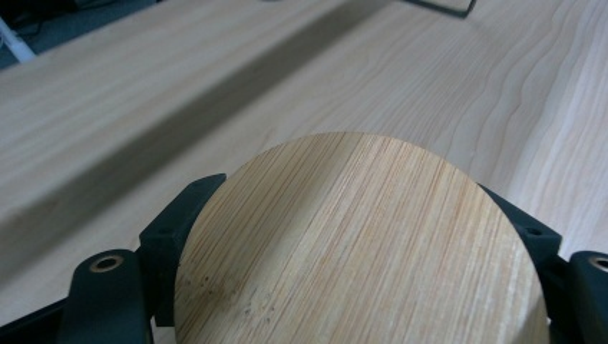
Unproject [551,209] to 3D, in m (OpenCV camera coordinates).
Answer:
(0.143, 0.022, 0.179)

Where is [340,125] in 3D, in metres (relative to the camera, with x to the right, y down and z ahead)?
(0.026, -0.034, 0.224)

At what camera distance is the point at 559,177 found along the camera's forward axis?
192 mm

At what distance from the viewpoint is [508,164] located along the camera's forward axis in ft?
0.653

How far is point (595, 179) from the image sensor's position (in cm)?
19.1

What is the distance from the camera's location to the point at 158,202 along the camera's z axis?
188 mm

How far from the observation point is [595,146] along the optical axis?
0.677 feet

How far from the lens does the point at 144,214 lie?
18.3 centimetres

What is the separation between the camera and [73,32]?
1611 mm

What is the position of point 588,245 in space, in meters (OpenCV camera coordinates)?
(0.152, 0.039, 0.166)

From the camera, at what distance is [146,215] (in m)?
0.183

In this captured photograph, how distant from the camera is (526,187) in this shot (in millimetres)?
188
